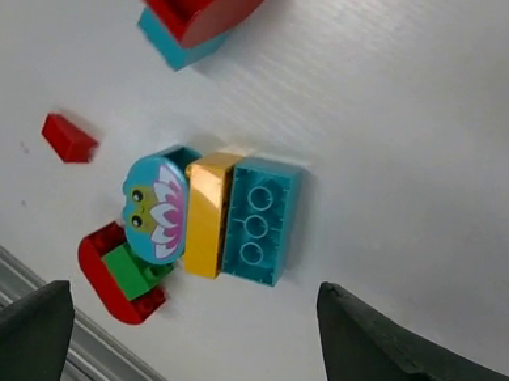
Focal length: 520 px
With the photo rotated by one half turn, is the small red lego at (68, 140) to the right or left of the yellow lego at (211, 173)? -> right
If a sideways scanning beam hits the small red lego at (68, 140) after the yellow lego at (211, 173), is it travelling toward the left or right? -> left
